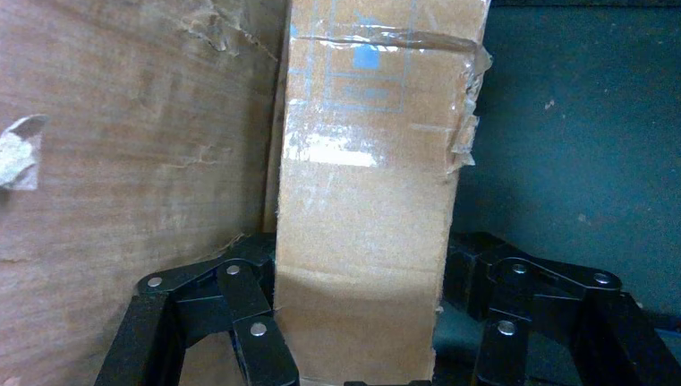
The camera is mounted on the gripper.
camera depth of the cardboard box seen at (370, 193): 12.0cm.
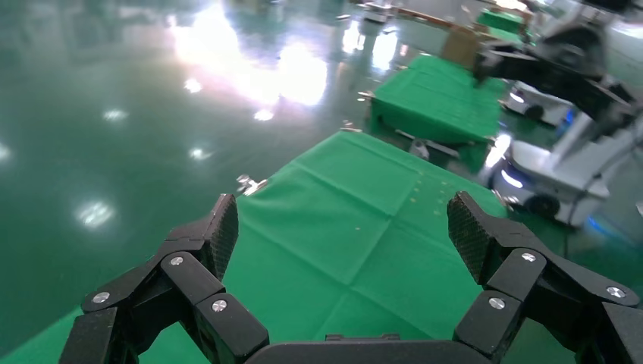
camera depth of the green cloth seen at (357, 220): 82.3cm.
